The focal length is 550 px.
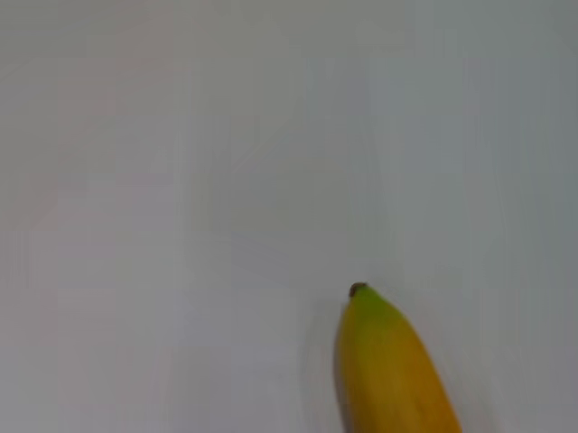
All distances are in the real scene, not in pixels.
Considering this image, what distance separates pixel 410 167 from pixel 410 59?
0.082 m

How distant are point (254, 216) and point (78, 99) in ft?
0.419

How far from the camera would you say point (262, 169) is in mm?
296

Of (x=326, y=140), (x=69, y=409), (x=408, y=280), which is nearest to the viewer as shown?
(x=69, y=409)

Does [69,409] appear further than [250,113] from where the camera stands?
No

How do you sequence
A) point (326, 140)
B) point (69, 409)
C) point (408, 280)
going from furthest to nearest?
point (326, 140) > point (408, 280) > point (69, 409)

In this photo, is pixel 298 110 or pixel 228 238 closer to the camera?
pixel 228 238

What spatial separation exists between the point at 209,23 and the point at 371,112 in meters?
0.121

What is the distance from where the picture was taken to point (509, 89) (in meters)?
0.331

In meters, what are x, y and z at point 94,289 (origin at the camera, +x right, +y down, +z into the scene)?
(-0.088, 0.033, 0.257)

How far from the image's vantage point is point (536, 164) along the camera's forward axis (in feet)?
0.995

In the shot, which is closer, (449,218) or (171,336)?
(171,336)

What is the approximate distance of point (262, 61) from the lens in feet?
1.106

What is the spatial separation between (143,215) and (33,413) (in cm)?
10.2

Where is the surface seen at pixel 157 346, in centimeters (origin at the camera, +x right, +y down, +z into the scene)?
(-5.5, 5.7, 24.4)

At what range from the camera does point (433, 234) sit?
0.278m

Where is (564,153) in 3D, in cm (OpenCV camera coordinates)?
(15.6, -3.6, 30.8)

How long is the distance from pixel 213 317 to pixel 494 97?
0.687 feet

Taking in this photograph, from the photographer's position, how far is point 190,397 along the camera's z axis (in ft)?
0.767

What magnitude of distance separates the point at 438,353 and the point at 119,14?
10.95 inches

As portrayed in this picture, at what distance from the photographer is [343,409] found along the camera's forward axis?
0.233m

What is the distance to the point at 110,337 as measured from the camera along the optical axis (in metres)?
0.246

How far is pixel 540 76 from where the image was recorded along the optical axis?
0.338m
